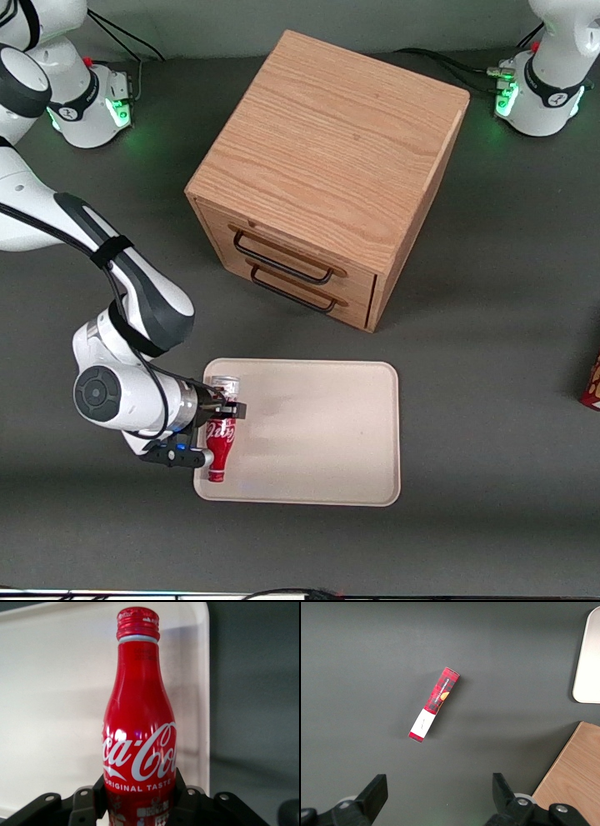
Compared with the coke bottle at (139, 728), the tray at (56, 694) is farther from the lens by 10.8 centimeters.
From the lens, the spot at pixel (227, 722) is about 16.7 centimeters away.
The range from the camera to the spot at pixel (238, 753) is 17.0 centimeters.
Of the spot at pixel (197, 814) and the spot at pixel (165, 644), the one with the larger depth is the spot at pixel (165, 644).
